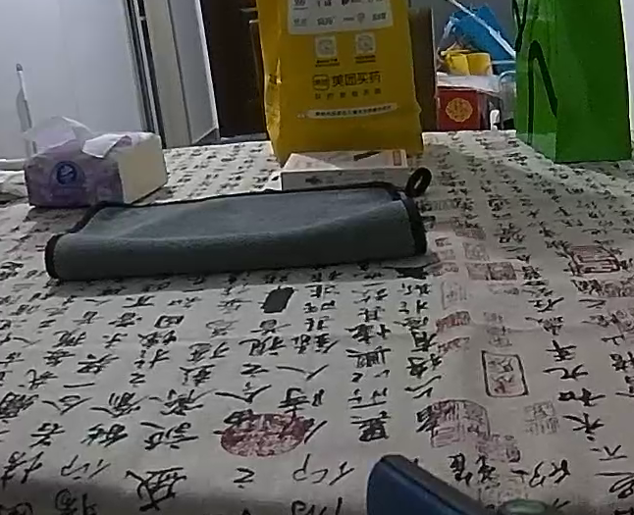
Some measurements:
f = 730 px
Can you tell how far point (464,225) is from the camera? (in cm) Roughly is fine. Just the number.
61
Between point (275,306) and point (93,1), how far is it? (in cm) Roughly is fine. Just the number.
329
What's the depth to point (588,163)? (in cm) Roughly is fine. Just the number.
80
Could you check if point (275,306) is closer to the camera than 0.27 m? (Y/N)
N
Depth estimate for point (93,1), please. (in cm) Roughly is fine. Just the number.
332
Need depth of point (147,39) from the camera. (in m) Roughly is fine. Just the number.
4.23
